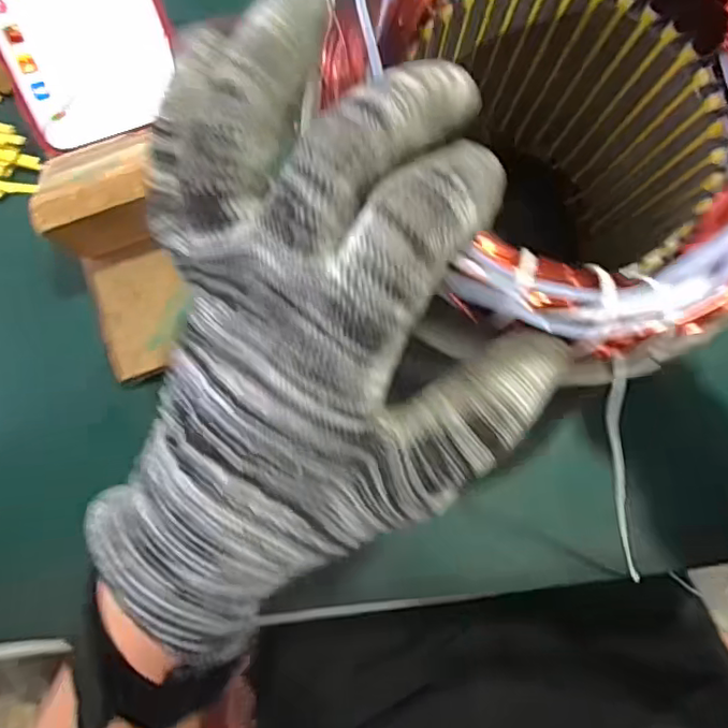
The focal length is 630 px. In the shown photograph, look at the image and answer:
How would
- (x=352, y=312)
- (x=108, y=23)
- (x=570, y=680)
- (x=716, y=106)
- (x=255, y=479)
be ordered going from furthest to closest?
1. (x=570, y=680)
2. (x=108, y=23)
3. (x=716, y=106)
4. (x=255, y=479)
5. (x=352, y=312)

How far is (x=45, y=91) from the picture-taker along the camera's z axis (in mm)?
302

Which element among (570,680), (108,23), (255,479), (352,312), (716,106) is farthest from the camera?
(570,680)

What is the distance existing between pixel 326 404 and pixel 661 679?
414 millimetres

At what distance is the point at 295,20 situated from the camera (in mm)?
142

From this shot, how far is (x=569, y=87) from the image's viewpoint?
247 mm

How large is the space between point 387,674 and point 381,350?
1.195 feet

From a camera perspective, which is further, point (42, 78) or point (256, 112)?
point (42, 78)

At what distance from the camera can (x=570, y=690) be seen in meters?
0.430

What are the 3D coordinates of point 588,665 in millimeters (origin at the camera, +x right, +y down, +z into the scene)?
(148, 195, 433)

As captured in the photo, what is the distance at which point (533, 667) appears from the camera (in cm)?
44.0

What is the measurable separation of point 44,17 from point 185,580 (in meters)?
0.271

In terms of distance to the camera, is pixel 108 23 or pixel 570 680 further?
pixel 570 680

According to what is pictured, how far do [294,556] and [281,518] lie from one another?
0.047ft

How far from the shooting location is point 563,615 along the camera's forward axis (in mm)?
443

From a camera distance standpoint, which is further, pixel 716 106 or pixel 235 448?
pixel 716 106

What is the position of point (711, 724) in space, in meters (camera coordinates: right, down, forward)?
(0.236, 0.242, 0.450)

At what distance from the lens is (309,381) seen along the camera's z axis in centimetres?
14.8

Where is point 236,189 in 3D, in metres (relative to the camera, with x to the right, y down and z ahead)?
(-0.030, -0.042, 0.148)

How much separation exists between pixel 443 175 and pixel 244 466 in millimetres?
86

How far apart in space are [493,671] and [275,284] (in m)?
0.386

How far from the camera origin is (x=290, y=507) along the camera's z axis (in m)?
0.165

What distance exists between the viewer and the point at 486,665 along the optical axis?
444 mm
